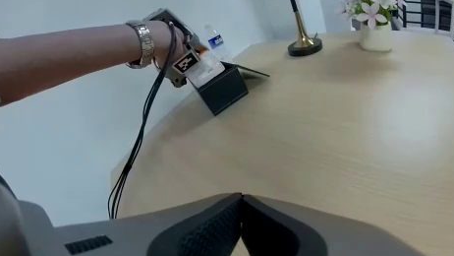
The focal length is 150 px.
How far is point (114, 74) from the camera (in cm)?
42.4
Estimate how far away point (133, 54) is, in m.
0.193
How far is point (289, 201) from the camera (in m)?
0.182
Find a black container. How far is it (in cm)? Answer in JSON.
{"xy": [226, 88], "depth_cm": 39.0}
